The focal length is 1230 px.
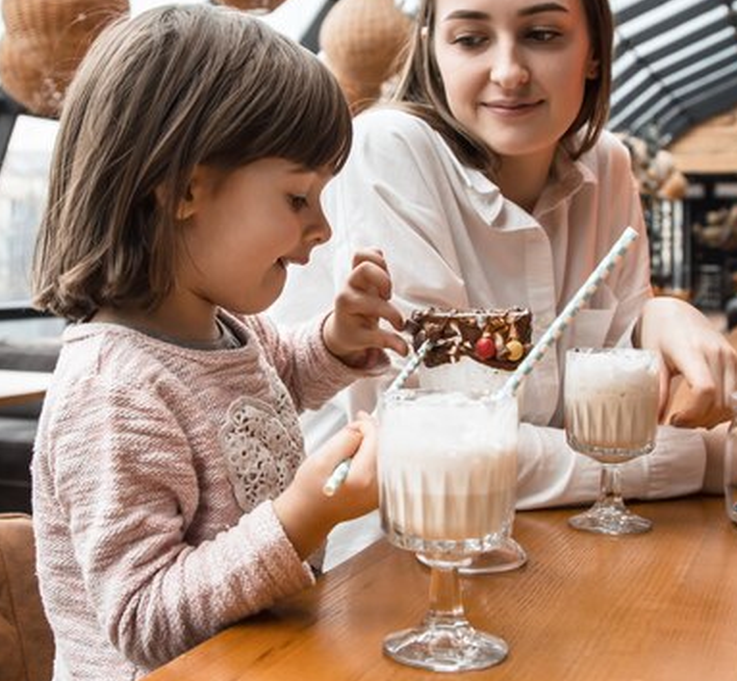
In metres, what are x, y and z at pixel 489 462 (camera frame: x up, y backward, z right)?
(-0.09, -0.94, 0.09)

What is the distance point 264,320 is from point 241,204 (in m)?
0.38

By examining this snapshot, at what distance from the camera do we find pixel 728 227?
21.6 meters

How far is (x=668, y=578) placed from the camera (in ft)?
3.97

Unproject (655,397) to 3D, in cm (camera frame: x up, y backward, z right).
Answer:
(-6, -137, 31)

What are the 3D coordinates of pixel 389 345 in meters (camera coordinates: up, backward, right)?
(-0.01, -1.42, 0.02)

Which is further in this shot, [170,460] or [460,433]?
[170,460]

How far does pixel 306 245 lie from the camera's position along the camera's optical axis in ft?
4.16

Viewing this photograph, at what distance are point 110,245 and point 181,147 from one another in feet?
0.40

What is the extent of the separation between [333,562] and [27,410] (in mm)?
5428

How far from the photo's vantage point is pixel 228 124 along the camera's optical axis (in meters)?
1.19

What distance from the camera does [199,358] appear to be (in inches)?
48.3

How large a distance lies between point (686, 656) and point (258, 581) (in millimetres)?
338

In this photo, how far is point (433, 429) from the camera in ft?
3.04

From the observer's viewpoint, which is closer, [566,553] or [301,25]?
[566,553]

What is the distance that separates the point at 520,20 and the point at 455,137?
194 millimetres

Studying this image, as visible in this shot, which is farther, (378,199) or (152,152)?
(378,199)

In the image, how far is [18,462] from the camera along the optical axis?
19.4 ft

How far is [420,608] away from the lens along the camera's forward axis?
110 cm

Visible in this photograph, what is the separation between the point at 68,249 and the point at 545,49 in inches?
28.4

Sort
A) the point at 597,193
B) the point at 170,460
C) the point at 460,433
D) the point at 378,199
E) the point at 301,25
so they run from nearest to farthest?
the point at 460,433 < the point at 170,460 < the point at 378,199 < the point at 597,193 < the point at 301,25

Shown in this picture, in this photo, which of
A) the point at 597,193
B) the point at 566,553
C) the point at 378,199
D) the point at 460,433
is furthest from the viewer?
the point at 597,193

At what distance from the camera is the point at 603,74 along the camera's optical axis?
5.89 feet
